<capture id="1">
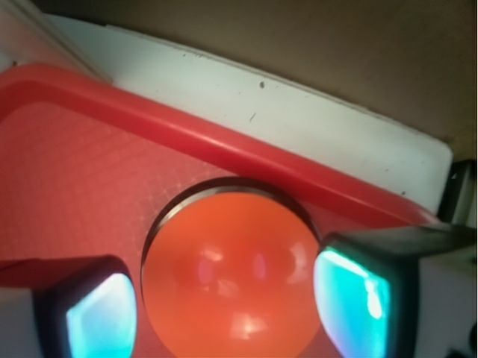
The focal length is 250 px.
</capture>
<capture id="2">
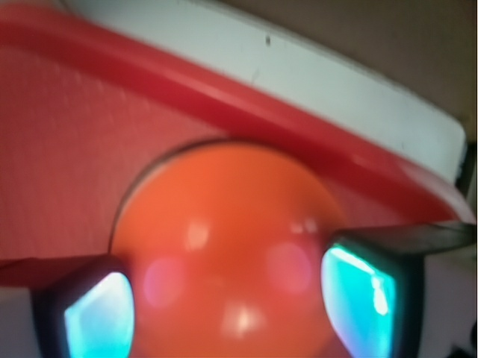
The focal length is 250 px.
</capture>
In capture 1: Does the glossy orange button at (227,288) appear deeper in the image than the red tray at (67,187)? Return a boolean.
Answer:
false
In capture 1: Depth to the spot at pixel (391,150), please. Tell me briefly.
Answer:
13.5cm.
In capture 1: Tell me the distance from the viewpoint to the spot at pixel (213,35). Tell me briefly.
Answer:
12.7cm from the camera.
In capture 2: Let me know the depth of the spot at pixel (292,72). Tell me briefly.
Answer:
Somewhere near 11.4cm.
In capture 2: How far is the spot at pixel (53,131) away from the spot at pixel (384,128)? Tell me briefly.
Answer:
About 15.3cm apart.
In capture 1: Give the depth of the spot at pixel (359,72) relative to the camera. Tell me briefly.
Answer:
I'd say 11.3cm.
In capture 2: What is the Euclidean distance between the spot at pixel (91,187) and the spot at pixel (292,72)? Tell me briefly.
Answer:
Straight line: 10.4cm.
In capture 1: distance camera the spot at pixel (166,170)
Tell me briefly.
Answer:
Roughly 13.4cm.
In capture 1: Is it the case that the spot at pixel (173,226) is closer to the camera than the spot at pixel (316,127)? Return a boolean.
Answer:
true
